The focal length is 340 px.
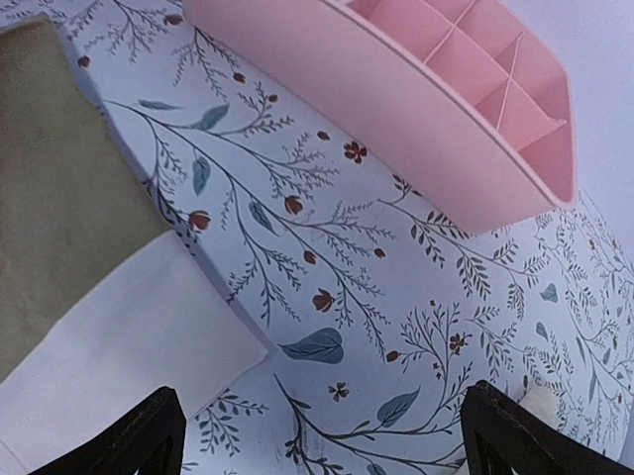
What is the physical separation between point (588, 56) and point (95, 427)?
1.613 ft

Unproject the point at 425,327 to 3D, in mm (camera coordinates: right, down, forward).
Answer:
(65, 56, 195)

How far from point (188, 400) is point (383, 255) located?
0.135 metres

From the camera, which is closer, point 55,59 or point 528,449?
point 528,449

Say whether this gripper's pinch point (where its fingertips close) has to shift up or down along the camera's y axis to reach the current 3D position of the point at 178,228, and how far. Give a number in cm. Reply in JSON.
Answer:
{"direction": "up", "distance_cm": 5.6}

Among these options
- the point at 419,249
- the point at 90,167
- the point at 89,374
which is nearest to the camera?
the point at 89,374

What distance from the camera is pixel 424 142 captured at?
18.2 centimetres

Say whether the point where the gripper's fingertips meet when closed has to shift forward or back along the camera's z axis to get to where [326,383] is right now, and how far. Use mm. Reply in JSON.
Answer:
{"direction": "forward", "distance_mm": 70}

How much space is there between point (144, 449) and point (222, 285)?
0.319ft

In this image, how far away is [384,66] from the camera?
0.155 metres

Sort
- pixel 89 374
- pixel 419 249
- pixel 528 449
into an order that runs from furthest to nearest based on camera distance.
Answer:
pixel 419 249 → pixel 89 374 → pixel 528 449

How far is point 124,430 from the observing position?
0.211 feet

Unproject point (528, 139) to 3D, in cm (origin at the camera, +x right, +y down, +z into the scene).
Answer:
(17.6, -8.1, 23.8)

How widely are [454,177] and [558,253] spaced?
0.186m

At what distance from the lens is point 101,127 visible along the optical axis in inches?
6.30

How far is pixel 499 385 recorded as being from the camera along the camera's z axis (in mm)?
202

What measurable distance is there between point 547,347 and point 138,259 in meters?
0.308

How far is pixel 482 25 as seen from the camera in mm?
269

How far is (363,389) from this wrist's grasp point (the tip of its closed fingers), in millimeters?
84

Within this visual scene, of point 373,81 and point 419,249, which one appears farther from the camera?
point 419,249

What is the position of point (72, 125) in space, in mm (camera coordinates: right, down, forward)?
(-143, -64, 153)

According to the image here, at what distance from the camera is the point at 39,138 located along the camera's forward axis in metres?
0.143

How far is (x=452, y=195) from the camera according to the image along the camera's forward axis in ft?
0.667

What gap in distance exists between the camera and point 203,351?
14.7cm

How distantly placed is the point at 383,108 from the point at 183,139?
115 millimetres

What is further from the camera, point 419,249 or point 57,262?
point 419,249

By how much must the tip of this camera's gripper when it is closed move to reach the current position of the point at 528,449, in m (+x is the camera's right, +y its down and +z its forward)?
(0.048, -0.002, -0.036)
